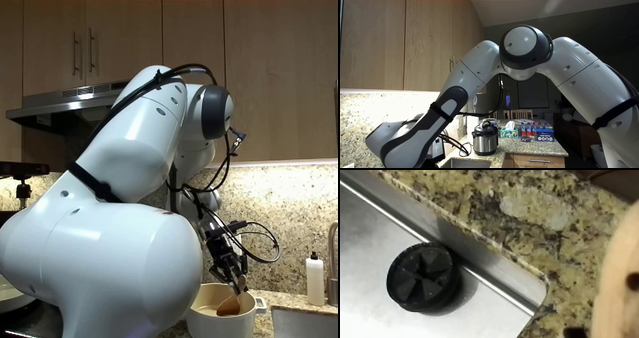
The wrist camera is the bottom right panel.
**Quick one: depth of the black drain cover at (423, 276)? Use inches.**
21.5

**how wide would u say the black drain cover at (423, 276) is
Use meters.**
0.087

